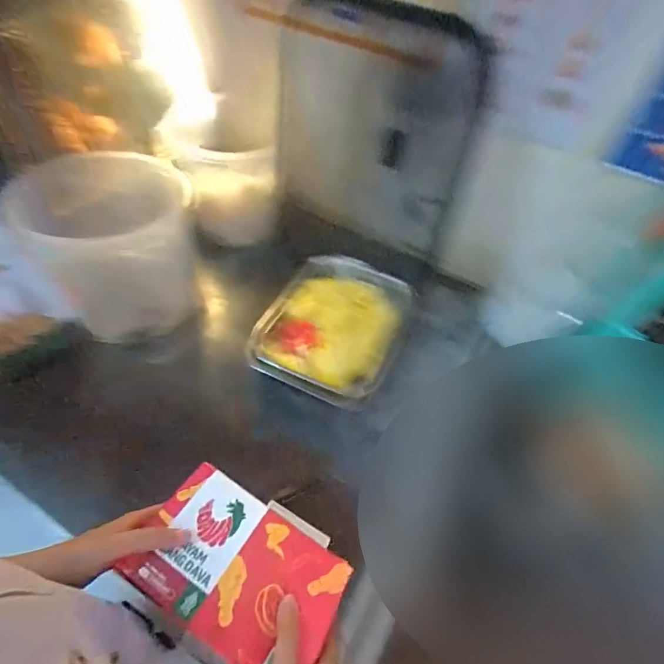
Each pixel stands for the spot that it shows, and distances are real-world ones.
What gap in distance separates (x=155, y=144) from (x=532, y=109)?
0.746 meters

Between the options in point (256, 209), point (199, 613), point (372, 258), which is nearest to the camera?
point (199, 613)

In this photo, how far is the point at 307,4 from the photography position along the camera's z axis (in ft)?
2.101

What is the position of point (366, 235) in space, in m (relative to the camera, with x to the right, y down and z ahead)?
(0.081, -0.228, 0.970)

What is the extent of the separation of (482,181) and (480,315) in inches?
10.54

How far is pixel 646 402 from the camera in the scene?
2.274 feet

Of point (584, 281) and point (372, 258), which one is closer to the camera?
point (584, 281)

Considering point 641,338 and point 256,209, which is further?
point 256,209

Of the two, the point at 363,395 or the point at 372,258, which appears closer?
the point at 363,395

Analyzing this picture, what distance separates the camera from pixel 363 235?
969 mm

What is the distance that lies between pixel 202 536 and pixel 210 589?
0.043 m

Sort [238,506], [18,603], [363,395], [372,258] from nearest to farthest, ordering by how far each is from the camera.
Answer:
1. [18,603]
2. [238,506]
3. [363,395]
4. [372,258]

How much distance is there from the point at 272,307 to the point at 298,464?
274mm

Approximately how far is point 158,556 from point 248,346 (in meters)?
0.379

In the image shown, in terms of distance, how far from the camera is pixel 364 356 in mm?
698

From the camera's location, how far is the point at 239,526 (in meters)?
0.377

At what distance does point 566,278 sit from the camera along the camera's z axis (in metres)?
0.738

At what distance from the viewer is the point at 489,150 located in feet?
2.538

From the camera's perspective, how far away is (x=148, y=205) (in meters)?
0.727

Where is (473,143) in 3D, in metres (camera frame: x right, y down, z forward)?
(0.269, -0.358, 0.782)

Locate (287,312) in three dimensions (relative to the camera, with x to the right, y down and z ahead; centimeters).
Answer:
(-7.8, -3.4, 72.8)

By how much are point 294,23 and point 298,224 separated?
1.194 feet

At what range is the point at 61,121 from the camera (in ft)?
2.321
